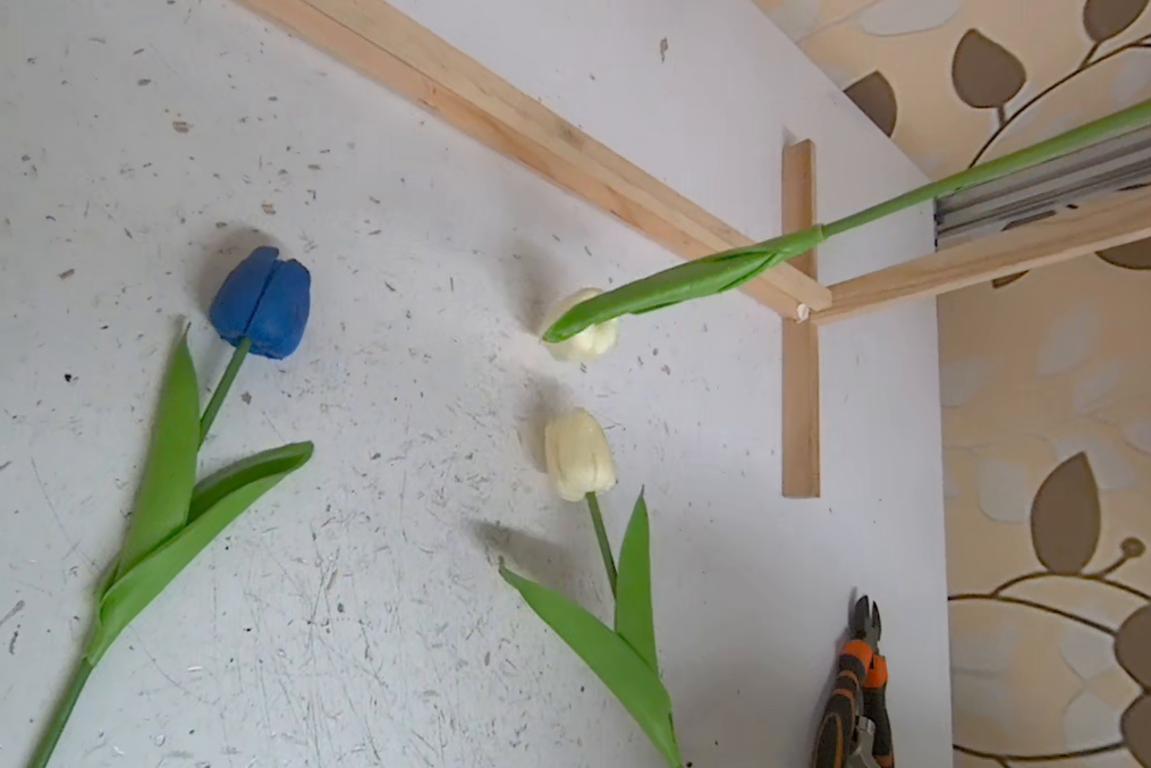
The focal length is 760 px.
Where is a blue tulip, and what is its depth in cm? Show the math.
Position in the image: (264, 301)
Endpoints: (245, 342), (287, 258)
Size in pixels = √((287 - 245)² + (342 - 258)²) = 94 px
Physical size ≈ 3.7 cm
Depth = focal length · physical size / size in pixels = 760 · 3.7 / 94 = 29.9 cm
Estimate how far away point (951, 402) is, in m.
0.841
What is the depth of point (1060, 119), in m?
0.736
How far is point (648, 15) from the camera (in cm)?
53.9
